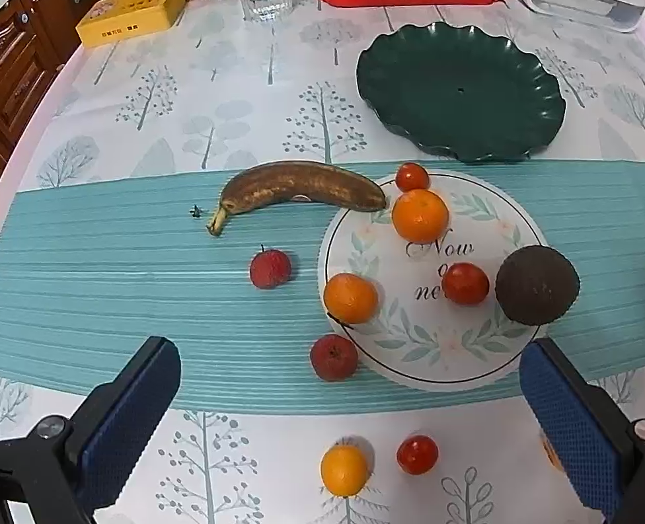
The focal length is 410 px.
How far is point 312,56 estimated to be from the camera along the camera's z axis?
1.547 ft

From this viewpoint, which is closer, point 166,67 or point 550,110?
point 550,110

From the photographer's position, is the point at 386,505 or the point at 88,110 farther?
the point at 88,110

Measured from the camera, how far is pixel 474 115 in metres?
0.396

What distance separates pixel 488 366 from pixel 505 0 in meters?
0.602

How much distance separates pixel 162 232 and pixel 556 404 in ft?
1.163

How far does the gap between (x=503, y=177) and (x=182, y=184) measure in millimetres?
321

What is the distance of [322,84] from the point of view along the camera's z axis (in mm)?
443

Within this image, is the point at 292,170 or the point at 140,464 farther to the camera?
the point at 292,170

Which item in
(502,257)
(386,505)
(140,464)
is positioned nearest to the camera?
(386,505)

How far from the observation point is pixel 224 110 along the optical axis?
1.429ft

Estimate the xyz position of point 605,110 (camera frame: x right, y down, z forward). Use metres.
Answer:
(0.362, -0.187, 0.401)

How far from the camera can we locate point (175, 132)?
1.395 feet

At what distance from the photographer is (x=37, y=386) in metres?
0.300

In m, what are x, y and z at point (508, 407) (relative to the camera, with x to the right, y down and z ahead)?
(0.138, 0.113, 0.270)

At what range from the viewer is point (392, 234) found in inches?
13.60

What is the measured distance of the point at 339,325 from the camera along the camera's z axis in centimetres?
31.3

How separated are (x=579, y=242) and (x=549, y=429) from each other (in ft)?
0.996

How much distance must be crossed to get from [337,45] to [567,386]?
0.510 metres

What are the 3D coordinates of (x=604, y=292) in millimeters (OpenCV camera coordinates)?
(251, 33, 301)

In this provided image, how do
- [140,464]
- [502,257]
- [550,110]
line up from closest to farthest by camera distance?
[140,464] < [502,257] < [550,110]

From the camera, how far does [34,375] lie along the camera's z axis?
0.305 meters

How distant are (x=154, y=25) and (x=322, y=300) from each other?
1.759ft
